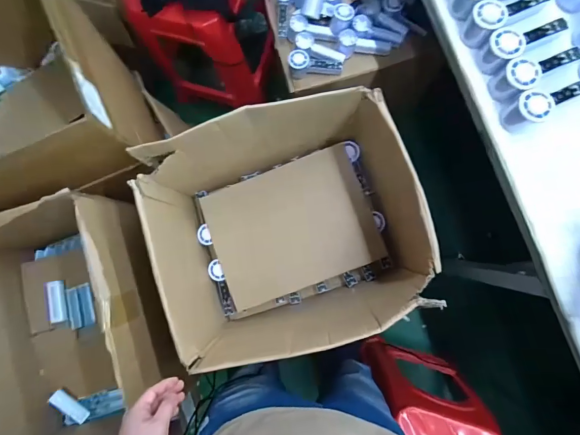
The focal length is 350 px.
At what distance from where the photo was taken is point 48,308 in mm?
932

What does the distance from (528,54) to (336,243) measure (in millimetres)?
528

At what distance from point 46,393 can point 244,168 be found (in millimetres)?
757

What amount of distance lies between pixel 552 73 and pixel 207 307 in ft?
2.804

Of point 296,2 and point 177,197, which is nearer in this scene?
point 177,197

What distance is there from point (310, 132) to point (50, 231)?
71.0 centimetres

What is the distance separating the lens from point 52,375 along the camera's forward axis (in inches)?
35.90

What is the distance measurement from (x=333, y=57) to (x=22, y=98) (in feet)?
2.839

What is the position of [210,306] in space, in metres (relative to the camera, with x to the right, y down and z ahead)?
(-0.202, 0.224, 0.902)

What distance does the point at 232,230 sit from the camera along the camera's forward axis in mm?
822

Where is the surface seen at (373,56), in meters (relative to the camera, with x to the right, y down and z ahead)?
(0.247, -0.477, 1.035)

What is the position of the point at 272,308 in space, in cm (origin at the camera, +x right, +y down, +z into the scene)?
(-4.9, 24.7, 97.2)

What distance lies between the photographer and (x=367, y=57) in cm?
104.4

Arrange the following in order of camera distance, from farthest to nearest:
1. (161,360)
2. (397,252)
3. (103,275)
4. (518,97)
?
1. (397,252)
2. (161,360)
3. (103,275)
4. (518,97)

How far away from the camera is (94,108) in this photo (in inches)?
25.78

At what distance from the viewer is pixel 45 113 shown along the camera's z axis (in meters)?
0.943

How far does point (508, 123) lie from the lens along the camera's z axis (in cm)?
65.0

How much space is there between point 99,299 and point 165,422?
0.291m

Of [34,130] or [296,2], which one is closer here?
[34,130]

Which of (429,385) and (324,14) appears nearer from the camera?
(324,14)

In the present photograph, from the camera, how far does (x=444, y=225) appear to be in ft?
4.537

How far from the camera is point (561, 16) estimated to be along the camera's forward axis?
25.31 inches

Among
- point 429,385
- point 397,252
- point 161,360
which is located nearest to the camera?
point 161,360
